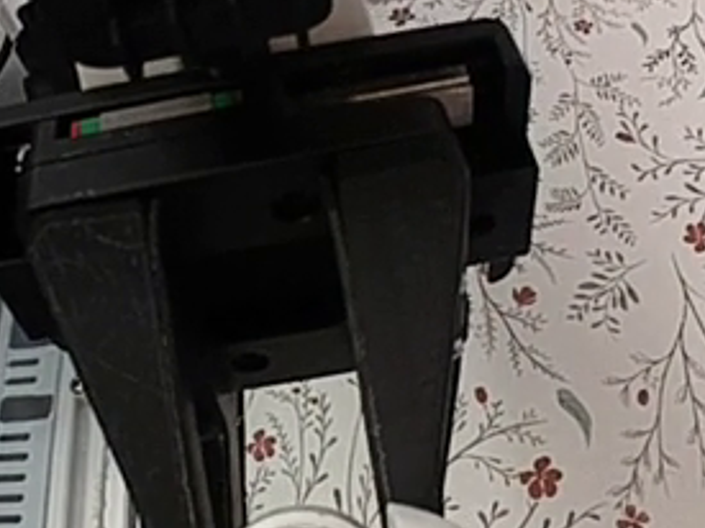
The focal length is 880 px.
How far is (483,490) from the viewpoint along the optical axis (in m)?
0.380

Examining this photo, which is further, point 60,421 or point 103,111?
point 60,421

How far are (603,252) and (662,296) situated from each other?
0.040 metres

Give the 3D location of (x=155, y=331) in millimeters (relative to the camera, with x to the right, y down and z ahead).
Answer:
(-27, 10, 120)

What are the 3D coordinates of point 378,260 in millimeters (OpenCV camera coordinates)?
(4, -1, 123)

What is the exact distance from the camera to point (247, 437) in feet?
1.327

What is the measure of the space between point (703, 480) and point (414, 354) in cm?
30.7

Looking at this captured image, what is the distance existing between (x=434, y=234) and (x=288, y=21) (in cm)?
3.8

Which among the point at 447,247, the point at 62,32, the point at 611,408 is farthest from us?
the point at 611,408

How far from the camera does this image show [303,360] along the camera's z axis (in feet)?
0.563

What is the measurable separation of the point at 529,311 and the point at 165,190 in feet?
1.070

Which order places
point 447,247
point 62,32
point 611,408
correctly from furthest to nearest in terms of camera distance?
1. point 611,408
2. point 447,247
3. point 62,32

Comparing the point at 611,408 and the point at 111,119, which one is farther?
the point at 611,408

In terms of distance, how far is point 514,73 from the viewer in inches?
5.67

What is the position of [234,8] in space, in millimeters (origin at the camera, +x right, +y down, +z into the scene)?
(-14, -29, 98)

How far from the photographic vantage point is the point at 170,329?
0.397 feet

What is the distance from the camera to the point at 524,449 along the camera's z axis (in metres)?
0.390

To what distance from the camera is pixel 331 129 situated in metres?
0.132

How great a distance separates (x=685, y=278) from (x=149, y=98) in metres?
0.361

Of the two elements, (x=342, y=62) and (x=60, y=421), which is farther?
(x=60, y=421)

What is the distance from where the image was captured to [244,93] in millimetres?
139

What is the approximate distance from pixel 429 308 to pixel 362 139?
0.092 ft

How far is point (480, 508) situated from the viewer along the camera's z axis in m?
0.375
